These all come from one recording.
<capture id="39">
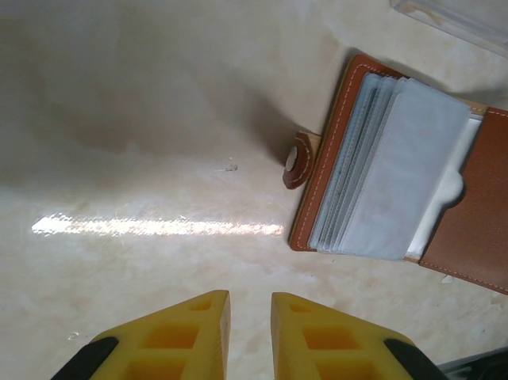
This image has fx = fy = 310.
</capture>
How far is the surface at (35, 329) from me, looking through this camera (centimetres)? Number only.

13.5

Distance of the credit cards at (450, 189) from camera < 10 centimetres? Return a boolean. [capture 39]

false

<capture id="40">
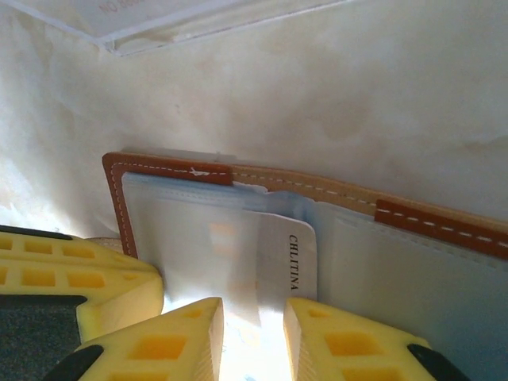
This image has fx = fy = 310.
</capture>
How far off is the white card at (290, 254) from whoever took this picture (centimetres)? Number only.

8.6

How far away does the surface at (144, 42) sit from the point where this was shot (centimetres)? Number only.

9.4

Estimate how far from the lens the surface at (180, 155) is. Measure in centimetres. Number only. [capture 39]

13.4

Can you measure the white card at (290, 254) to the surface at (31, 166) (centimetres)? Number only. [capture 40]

14.7

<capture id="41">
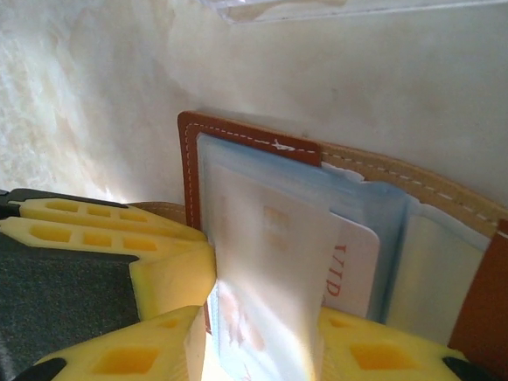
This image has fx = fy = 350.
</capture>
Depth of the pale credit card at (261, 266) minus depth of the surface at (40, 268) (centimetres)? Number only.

2.3

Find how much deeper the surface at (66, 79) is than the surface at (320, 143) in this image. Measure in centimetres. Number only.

9.9

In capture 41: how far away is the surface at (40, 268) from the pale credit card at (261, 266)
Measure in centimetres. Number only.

5.6

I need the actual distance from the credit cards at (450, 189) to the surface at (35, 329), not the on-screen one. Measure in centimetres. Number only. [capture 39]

23.2

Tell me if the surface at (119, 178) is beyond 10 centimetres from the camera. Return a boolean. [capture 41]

true

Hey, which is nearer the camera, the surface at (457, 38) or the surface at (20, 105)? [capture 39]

surface at (20, 105)

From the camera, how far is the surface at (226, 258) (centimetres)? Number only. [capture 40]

9.9

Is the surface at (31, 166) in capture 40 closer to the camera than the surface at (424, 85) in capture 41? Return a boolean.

false

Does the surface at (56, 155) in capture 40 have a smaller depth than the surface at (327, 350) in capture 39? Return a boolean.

false

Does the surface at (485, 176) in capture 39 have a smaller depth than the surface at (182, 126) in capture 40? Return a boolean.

false

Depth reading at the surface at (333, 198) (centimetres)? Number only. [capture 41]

8.1

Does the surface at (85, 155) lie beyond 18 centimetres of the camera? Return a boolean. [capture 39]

false

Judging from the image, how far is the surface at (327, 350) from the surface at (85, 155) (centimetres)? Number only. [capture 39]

10.8

